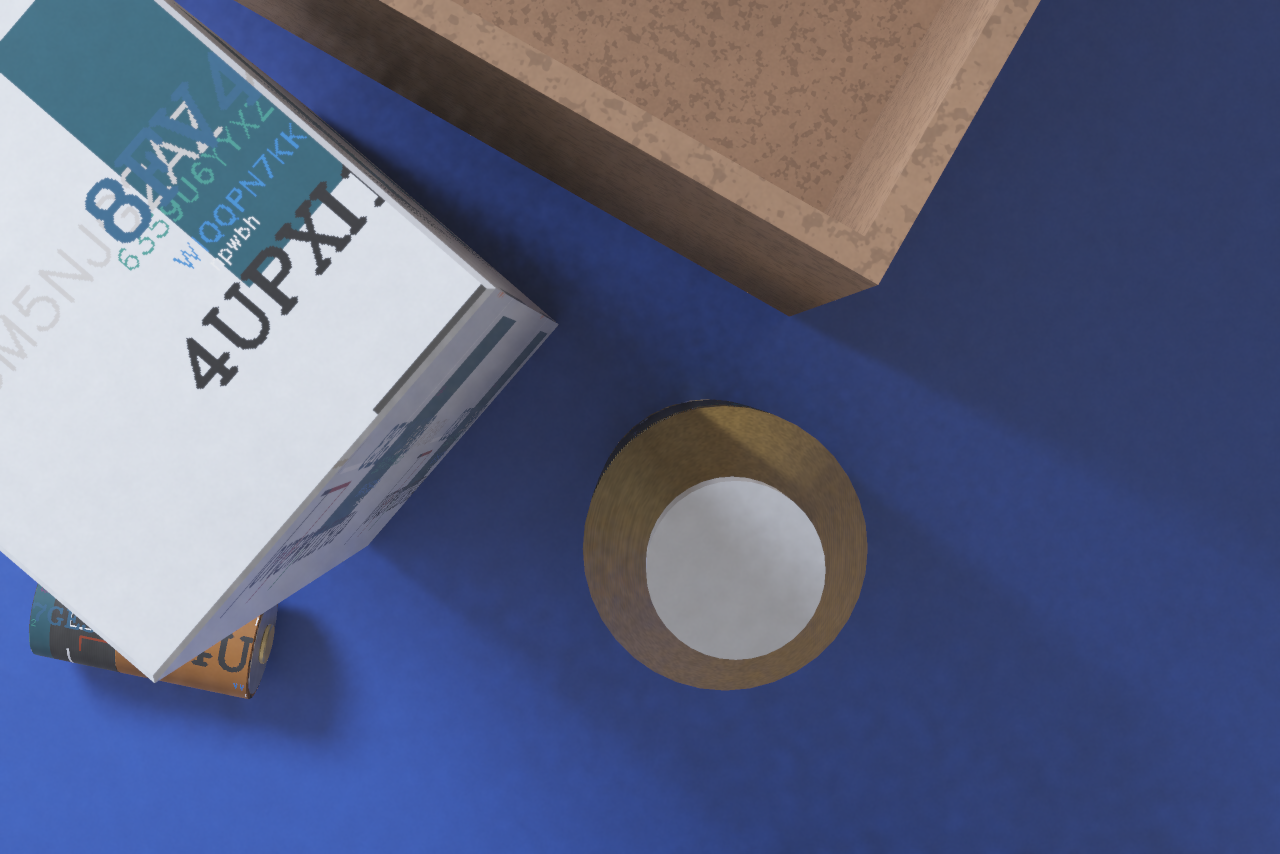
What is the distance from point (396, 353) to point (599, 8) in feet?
0.713

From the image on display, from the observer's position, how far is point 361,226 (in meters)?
0.254

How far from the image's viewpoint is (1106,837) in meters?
0.462

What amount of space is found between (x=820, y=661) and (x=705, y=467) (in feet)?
0.411

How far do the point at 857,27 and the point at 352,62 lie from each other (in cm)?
11.6

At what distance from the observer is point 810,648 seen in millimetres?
363

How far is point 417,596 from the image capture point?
18.10 inches

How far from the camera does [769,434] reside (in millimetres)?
360

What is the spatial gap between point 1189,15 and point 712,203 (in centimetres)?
20.0

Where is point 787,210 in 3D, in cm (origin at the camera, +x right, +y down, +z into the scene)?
(2.2, -3.2, 28.8)

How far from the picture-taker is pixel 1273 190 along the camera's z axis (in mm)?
457

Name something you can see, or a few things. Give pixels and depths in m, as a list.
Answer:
- bottle (723, 545): 0.328 m

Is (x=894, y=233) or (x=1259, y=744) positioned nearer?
(x=894, y=233)

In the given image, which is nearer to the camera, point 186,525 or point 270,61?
point 186,525

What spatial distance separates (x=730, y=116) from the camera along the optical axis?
1.489 feet

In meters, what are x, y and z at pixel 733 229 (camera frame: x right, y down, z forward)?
(0.016, -0.033, 0.328)

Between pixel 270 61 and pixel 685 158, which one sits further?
pixel 270 61

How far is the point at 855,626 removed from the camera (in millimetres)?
460
